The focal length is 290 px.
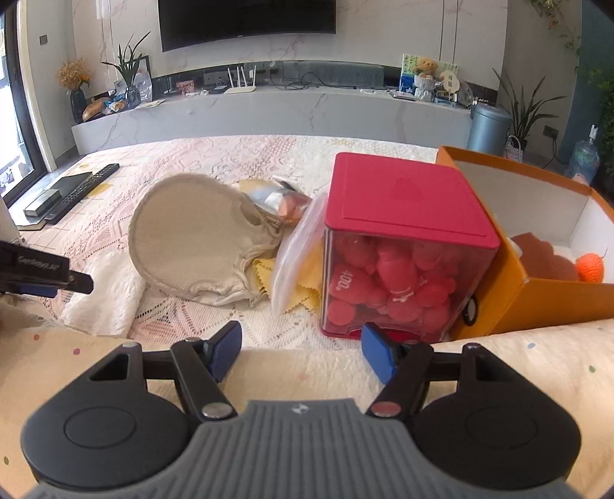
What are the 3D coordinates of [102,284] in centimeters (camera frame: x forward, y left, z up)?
(26.0, 22.4, -2.8)

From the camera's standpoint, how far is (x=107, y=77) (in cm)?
157.5

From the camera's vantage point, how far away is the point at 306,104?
1556 mm

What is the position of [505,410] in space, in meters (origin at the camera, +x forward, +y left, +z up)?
(0.048, -0.047, -0.035)

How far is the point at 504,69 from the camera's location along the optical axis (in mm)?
1300

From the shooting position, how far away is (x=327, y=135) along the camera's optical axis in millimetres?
1681

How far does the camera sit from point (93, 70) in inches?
59.26

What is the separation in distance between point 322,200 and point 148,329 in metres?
0.202

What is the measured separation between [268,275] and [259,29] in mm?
1818

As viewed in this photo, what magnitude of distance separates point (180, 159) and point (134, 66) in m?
1.843

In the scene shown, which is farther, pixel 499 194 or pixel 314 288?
pixel 499 194

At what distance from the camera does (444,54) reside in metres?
1.364

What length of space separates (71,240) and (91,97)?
95.58 inches

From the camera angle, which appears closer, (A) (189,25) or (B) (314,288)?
(B) (314,288)

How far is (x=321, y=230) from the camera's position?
0.631 feet

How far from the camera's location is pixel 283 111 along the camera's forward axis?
1601 millimetres

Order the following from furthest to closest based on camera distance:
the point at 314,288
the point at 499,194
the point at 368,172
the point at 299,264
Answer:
the point at 499,194 → the point at 314,288 → the point at 368,172 → the point at 299,264

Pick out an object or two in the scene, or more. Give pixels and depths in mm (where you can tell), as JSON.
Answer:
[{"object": "cream blanket", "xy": [518, 369]}, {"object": "yellow cloth", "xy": [303, 284]}, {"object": "orange ball", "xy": [591, 267]}, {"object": "clear bag", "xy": [296, 250]}, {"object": "red-lidded clear box", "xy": [403, 246]}, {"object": "orange box", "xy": [549, 284], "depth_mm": 128}]
